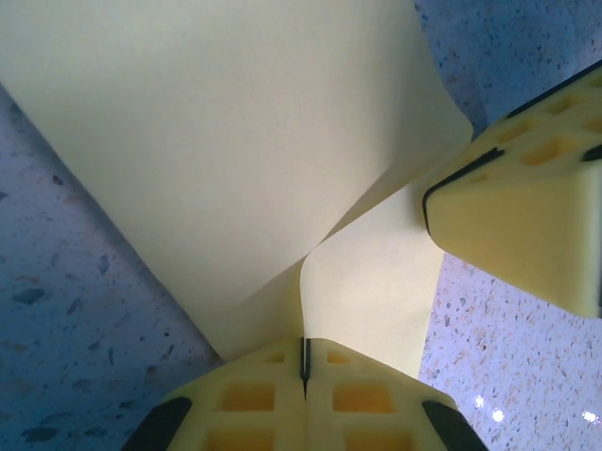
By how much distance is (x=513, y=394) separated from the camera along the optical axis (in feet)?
0.507

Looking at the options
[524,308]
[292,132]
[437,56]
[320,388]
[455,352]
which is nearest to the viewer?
[320,388]

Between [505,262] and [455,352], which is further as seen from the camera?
[455,352]

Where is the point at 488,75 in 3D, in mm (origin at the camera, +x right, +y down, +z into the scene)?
(63, -51, 123)

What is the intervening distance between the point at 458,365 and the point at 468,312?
20 millimetres

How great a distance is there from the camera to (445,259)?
12.2 cm

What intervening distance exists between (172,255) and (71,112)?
3.2 centimetres

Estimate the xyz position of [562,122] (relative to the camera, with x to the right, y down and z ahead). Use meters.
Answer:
(0.059, -0.023, 0.083)

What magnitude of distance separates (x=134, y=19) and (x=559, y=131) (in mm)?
91

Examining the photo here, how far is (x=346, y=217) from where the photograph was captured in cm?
9.8

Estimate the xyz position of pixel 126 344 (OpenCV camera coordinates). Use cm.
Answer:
(-3.5, 2.4, 7.4)

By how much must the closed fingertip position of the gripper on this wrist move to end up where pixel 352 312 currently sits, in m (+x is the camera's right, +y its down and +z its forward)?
(0.013, -0.010, 0.009)

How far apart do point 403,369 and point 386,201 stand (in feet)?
0.181

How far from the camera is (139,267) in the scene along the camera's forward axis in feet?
0.241

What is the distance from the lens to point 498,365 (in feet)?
0.479

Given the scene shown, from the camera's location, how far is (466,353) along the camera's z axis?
134 millimetres

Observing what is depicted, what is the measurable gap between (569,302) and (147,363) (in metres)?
0.089

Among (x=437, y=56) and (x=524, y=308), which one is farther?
(x=524, y=308)

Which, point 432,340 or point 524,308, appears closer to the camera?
point 432,340

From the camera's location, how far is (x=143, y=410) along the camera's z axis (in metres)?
0.077

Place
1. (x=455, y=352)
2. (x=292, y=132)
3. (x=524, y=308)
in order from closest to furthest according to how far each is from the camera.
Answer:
1. (x=292, y=132)
2. (x=455, y=352)
3. (x=524, y=308)

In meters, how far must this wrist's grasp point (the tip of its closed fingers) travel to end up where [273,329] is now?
0.012

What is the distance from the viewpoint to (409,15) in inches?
4.02

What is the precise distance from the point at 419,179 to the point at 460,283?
0.141ft

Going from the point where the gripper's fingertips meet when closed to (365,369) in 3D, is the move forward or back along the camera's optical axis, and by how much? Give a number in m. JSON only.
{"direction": "back", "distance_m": 0.020}

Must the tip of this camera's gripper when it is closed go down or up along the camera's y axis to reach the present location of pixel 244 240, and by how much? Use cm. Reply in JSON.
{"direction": "up", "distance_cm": 3.1}

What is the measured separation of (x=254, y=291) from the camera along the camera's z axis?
3.42 inches
